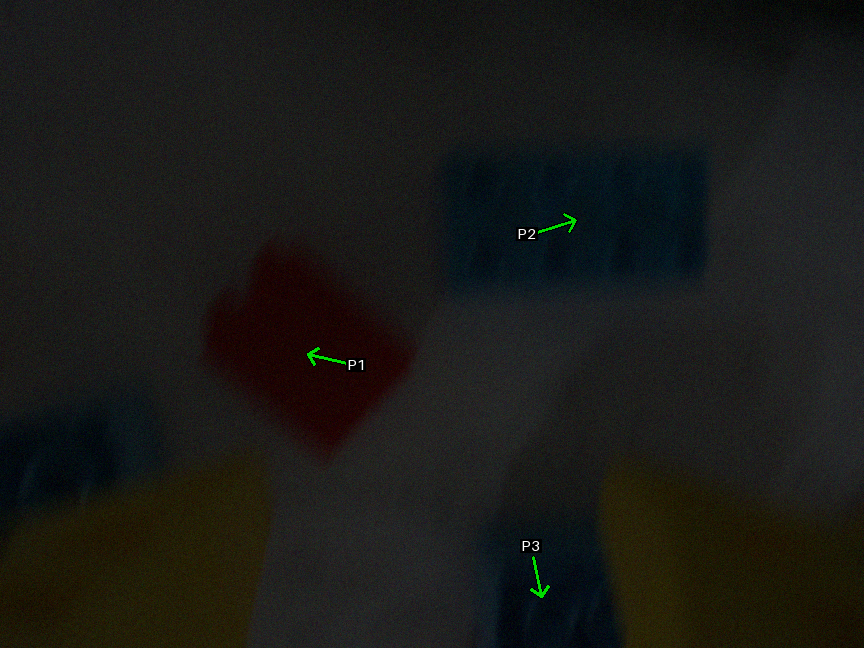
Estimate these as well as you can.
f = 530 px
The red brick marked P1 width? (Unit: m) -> Somewhere near 0.04 m.
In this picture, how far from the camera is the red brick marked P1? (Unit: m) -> 0.12 m from the camera.
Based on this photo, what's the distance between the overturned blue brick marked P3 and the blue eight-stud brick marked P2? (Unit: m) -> Close to 0.09 m.
